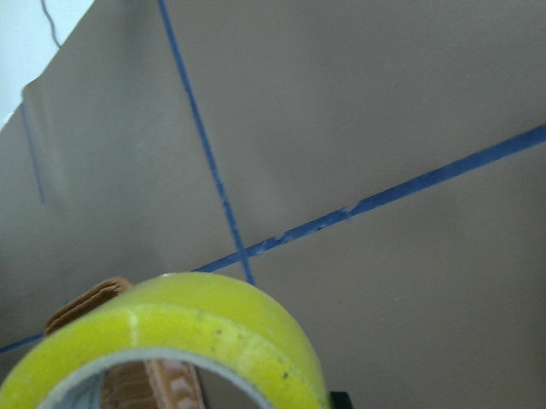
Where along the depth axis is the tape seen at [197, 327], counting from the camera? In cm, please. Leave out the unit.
10.4

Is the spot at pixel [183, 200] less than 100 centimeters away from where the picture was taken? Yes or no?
yes

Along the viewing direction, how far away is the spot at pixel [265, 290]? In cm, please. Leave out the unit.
38.2

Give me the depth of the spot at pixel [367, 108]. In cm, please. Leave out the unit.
31.3

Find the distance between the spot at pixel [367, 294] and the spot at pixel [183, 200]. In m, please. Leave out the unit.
0.234

